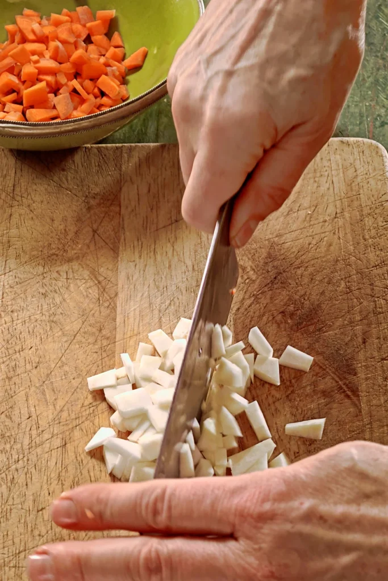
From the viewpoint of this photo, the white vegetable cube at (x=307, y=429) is 361 millimeters away.
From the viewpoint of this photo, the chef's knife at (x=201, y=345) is 339 millimeters away.
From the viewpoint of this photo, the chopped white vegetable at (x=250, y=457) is 354 millimeters away.
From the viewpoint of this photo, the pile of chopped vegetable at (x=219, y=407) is 362 millimeters away.
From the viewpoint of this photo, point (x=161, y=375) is 372 millimeters away.
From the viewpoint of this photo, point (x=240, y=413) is 367 millimeters away.
